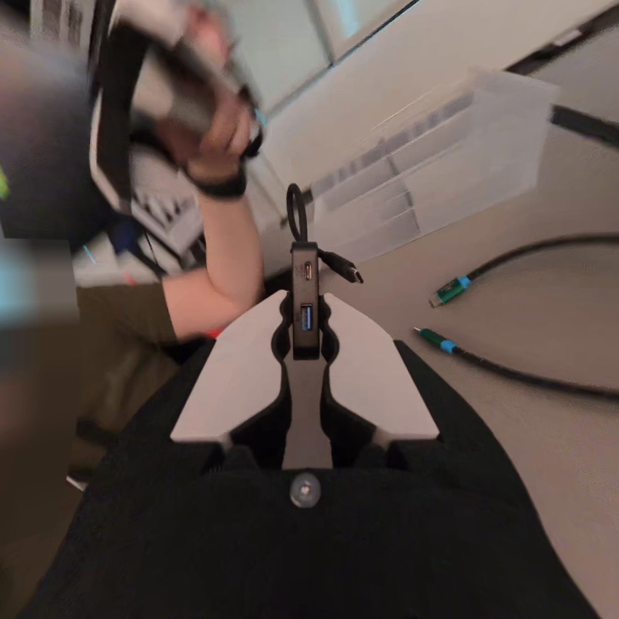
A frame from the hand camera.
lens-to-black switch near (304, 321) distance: 0.123 m
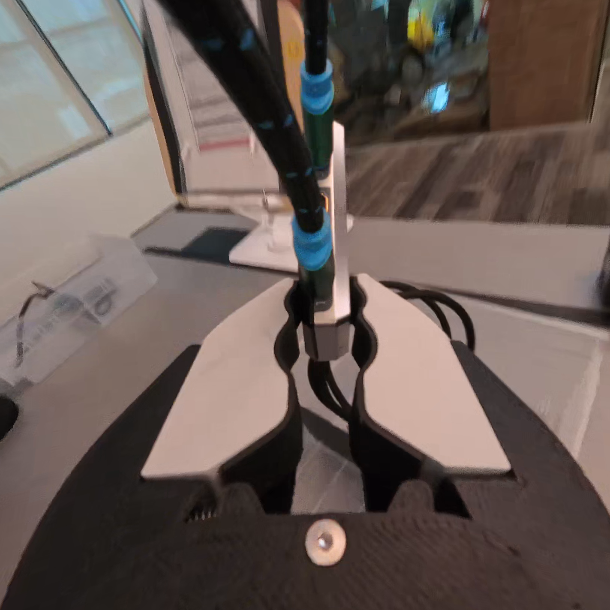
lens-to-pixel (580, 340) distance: 0.325 m
